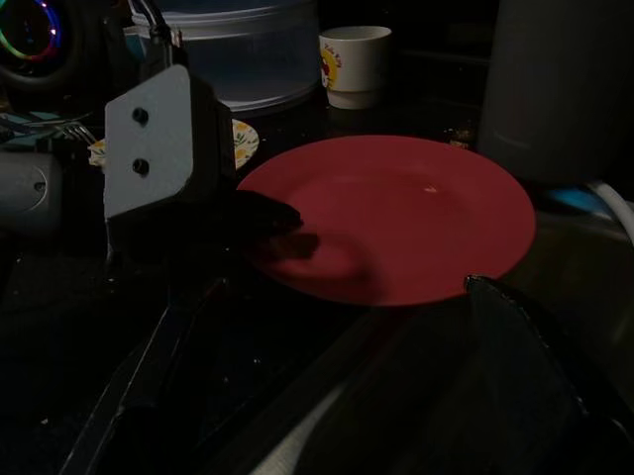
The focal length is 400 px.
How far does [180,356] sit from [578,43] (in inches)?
12.38

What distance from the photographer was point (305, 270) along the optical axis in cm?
23.3

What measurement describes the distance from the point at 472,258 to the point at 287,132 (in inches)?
10.63

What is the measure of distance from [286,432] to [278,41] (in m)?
0.422

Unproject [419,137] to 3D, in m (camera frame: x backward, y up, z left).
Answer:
(-0.415, 0.099, -0.108)

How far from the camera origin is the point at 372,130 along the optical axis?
0.435 metres

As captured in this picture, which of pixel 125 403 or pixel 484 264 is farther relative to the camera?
pixel 484 264

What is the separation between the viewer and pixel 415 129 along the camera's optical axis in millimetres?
432

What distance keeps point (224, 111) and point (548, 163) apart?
0.880 feet

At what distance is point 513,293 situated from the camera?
3.62 inches

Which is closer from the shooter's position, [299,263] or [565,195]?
[299,263]

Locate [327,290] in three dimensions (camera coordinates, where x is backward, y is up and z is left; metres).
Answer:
(-0.213, -0.031, -0.006)

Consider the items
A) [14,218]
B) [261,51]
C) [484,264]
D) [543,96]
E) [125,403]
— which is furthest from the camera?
[261,51]

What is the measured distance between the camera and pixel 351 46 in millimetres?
435

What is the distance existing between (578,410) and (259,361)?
156 millimetres

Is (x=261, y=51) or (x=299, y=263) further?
(x=261, y=51)

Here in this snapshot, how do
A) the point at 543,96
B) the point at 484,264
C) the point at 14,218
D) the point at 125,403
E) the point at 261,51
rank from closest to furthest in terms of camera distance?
1. the point at 125,403
2. the point at 14,218
3. the point at 484,264
4. the point at 543,96
5. the point at 261,51

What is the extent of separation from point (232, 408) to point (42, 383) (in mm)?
97

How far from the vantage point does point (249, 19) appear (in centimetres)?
42.6

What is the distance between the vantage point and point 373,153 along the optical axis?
1.128 feet

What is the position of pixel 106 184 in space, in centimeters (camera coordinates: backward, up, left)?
(-15.1, 1.8, 8.0)

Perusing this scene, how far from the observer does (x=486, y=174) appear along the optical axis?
0.302 meters

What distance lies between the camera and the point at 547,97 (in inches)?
11.54
